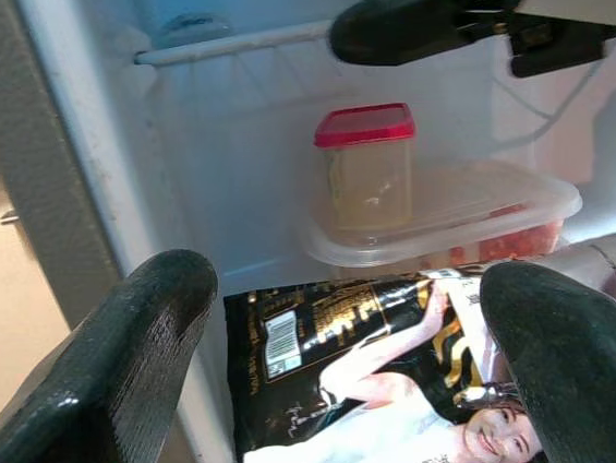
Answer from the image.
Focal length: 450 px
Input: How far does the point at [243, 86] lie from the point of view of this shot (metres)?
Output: Approximately 0.336 metres
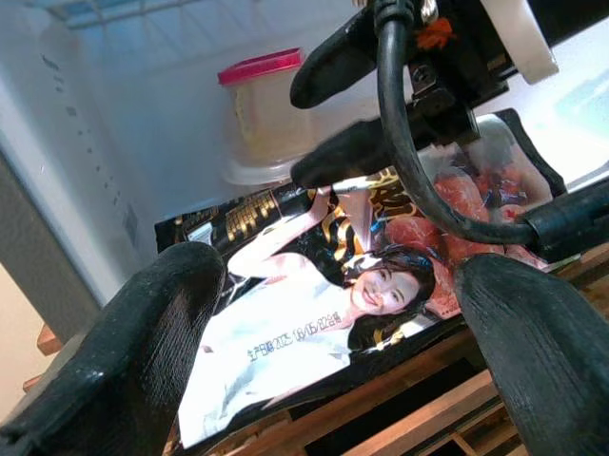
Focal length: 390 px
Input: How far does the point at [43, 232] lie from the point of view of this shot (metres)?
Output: Approximately 0.153 metres
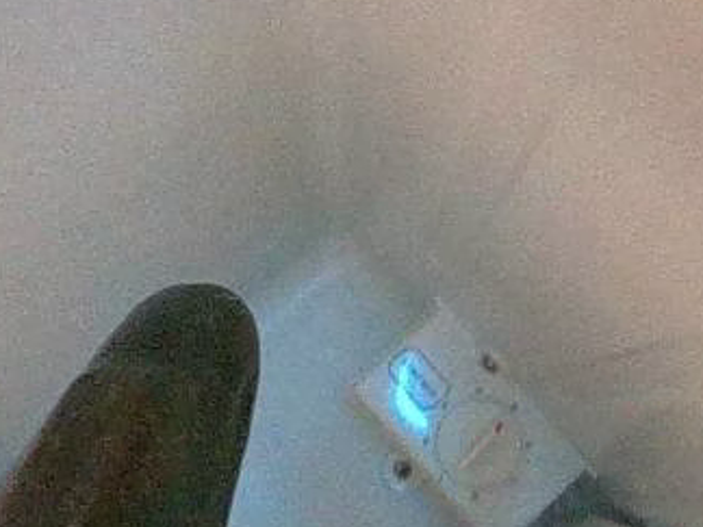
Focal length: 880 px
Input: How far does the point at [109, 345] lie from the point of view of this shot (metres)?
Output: Approximately 0.083 metres
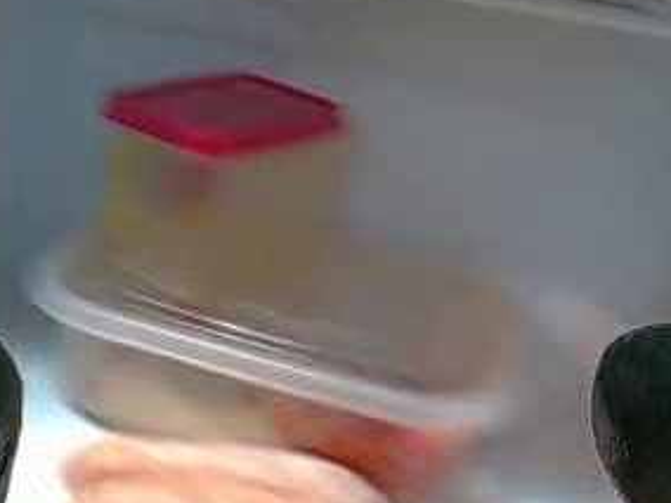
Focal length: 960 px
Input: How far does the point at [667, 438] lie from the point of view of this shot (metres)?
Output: Approximately 0.090 metres
